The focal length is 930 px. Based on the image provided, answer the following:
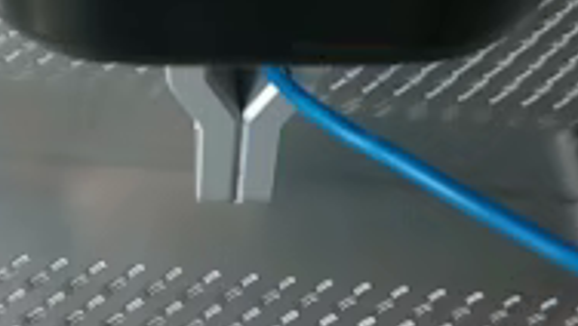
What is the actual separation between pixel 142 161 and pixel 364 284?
138mm

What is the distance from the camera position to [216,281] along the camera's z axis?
0.489m

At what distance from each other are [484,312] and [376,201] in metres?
0.082

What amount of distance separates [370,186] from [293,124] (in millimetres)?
58

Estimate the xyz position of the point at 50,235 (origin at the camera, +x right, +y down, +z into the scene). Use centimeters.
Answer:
(-12.5, 3.8, 48.3)

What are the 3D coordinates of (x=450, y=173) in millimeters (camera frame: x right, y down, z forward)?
(92, 6, 559)

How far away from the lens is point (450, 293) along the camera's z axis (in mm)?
514

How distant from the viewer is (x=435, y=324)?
501 millimetres

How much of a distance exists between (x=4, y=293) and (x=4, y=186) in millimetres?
64

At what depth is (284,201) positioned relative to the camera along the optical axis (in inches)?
20.70

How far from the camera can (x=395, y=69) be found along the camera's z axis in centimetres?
59.9

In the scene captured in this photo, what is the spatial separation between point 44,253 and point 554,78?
342 mm

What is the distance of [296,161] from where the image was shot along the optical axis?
54.3 cm

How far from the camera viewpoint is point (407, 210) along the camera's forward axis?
53.9 cm

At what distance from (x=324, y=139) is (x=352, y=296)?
101mm

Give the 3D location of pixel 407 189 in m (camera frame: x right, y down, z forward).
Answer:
(0.067, 0.015, 0.547)

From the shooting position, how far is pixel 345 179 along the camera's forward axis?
542 millimetres

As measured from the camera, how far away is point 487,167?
568 millimetres
